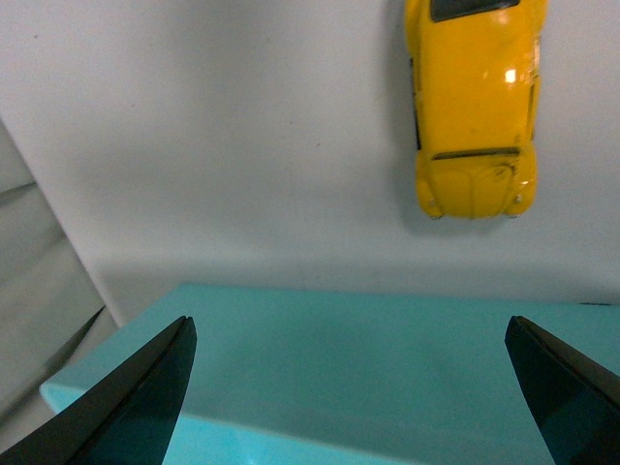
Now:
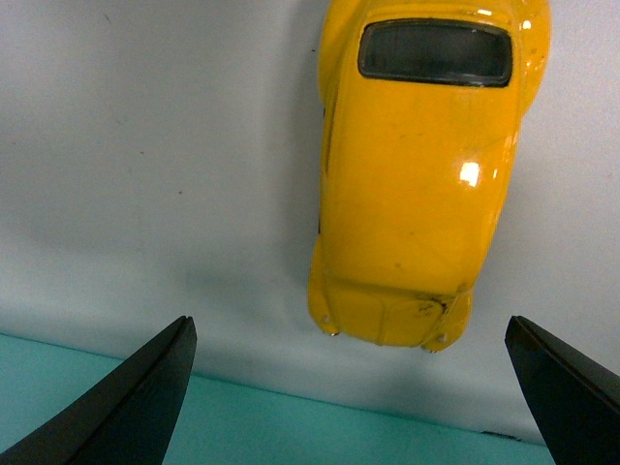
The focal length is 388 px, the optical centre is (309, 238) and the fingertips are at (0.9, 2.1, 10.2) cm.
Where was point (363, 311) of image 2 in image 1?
[457, 186]
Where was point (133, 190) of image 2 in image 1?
[285, 151]
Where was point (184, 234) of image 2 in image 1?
[322, 176]
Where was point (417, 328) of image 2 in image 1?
[497, 191]
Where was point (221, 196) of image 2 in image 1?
[346, 140]
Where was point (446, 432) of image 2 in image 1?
[545, 306]
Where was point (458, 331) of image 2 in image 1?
[530, 194]
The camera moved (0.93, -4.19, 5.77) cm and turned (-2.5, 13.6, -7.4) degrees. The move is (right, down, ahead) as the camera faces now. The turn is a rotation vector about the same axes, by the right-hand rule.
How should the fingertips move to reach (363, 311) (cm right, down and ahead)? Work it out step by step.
In image 1: (457, 186)
Lens distortion: small
Corrected for the turn = (457, 186) rotated by (2.5, -13.6, 7.4) degrees = (365, 185)
Parallax in y = 185 - 311 = -126 px
Pixels from centre = 185 - 238 = -53 px
Depth = (focal length × move down - pixels from centre × move ahead) / parallax = (388 × (-4.19) - (-53) × 5.77) / (-126) = (-1625.72 - (-305.81)) / (-126) = -1319.91 / (-126) = 10.5 cm
Right of the camera = (x - centre x) × depth / focal length = (363 - 309) × 10.5 / 388 = 1.5 cm
Down from the camera = (y - centre y) × depth / focal length = (311 - 238) × 10.5 / 388 = 2.0 cm
From the fingertips = (right, down, depth) - fingertips = (1.5, 2.0, 10.5) - (0.9, 2.1, 10.2) = (0.6, -0.1, 0.3) cm
Would the fingertips close on that exact spot? yes
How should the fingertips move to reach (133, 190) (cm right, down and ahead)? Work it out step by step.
In image 1: (285, 151)
Lens distortion: small
Corrected for the turn = (285, 151) rotated by (2.5, -13.6, 7.4) degrees = (202, 120)
Parallax in y = 120 - 190 = -70 px
Pixels from centre = 120 - 238 = -118 px
Depth = (focal length × move down - pixels from centre × move ahead) / parallax = (388 × (-4.19) - (-118) × 5.77) / (-70) = (-1625.72 - (-680.86)) / (-70) = -944.86 / (-70) = 13.5 cm
Right of the camera = (x - centre x) × depth / focal length = (133 - 309) × 13.5 / 388 = -6.1 cm
Down from the camera = (y - centre y) × depth / focal length = (190 - 238) × 13.5 / 388 = -1.7 cm
From the fingertips = (right, down, depth) - fingertips = (-6.1, -1.7, 13.5) - (0.9, 2.1, 10.2) = (-7.0, -3.8, 3.3) cm
Would the fingertips close on that exact spot? no
